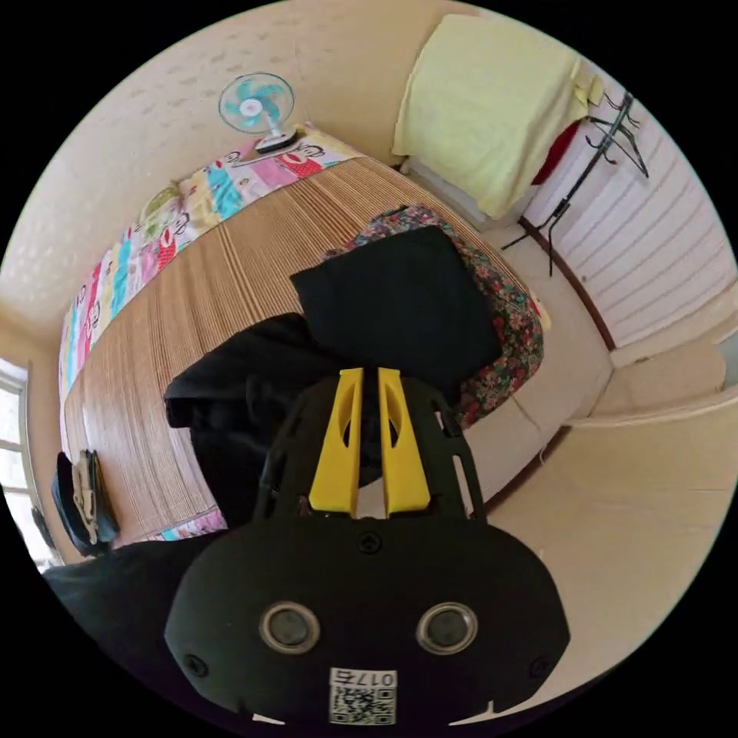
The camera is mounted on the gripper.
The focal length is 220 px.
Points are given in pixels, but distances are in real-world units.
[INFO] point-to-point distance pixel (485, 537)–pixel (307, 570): 5 cm.
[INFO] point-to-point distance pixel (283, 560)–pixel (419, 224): 51 cm.
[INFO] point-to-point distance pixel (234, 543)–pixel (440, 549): 5 cm.
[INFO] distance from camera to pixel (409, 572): 4 cm.
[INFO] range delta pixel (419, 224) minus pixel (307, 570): 33 cm.
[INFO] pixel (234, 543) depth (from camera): 4 cm.
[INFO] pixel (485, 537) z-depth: 4 cm.
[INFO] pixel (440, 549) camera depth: 4 cm.
